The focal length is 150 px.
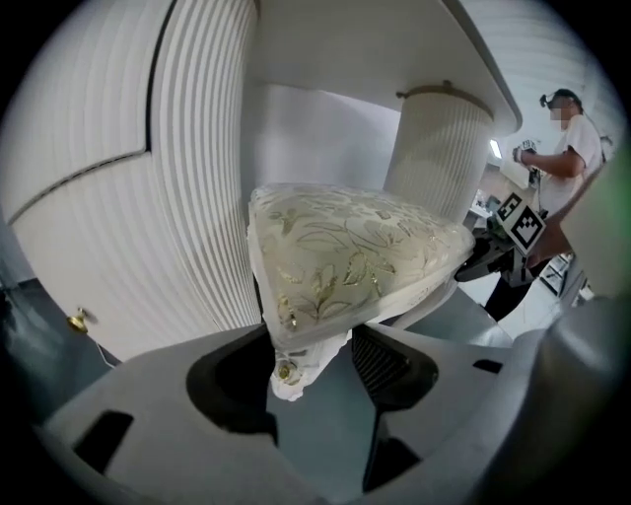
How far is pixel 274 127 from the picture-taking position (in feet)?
1.151

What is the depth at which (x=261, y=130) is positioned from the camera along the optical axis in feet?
1.126

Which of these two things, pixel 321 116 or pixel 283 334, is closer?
pixel 283 334

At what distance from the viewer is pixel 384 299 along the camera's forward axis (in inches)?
3.89

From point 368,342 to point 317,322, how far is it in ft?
0.112

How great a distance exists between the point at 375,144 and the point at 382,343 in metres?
0.655

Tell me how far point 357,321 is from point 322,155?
516 millimetres

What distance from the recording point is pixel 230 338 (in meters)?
0.062

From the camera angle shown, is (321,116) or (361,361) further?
(321,116)

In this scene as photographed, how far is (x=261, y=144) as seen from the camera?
1.198 feet

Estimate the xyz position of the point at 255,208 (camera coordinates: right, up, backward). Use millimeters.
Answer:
(-54, 39, -127)

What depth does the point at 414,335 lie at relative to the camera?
64 mm

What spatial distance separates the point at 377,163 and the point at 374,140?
9.1 centimetres

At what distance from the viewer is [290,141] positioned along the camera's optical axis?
38.9 centimetres

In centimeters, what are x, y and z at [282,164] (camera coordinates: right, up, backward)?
(-10.3, 27.1, -41.9)

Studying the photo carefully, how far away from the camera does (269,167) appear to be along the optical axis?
1.346 ft

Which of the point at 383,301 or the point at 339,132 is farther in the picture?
the point at 339,132

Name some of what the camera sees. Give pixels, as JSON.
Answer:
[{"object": "table", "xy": [197, 197]}]
